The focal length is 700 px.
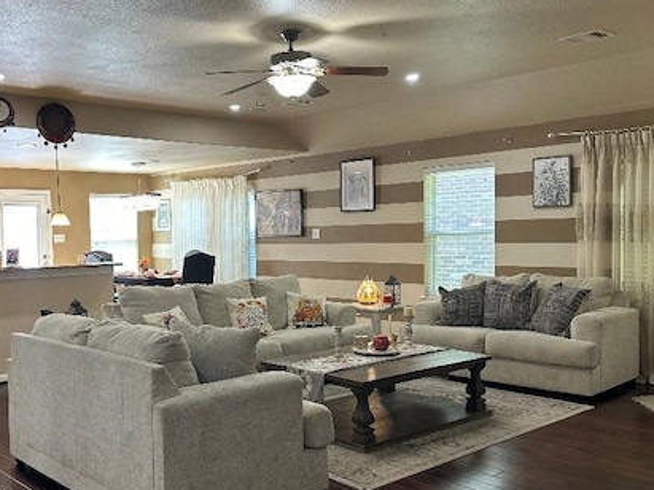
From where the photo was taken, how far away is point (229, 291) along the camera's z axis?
6.24 m

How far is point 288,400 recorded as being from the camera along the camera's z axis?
10.9 ft

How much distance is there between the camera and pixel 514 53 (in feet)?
19.3

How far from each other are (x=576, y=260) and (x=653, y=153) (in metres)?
1.11

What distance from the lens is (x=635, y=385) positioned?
620 centimetres

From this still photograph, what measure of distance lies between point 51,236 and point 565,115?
7.86m

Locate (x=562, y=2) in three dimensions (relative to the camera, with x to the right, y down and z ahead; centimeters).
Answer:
(143, -148, 452)

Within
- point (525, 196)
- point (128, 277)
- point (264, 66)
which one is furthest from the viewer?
point (128, 277)

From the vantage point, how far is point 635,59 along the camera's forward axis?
20.1 ft

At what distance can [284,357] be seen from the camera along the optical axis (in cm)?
546

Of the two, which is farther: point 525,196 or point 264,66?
point 525,196

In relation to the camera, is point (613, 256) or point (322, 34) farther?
point (613, 256)

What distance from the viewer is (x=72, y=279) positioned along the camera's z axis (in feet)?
22.8

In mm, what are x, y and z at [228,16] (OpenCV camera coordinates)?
(-628, -1444, 4463)

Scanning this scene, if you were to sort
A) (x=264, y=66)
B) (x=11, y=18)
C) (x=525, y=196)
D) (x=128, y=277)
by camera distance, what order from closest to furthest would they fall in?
(x=11, y=18) < (x=264, y=66) < (x=525, y=196) < (x=128, y=277)

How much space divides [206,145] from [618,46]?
15.0ft

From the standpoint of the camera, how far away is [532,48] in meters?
5.74

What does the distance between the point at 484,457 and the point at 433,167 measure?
418 centimetres

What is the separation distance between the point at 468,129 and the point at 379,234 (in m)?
1.63

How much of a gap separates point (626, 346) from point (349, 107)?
403cm

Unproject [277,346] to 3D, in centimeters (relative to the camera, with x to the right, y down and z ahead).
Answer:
(-39, 80, 554)

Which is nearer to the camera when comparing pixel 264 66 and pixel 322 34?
pixel 322 34

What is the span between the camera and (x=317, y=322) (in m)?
6.41
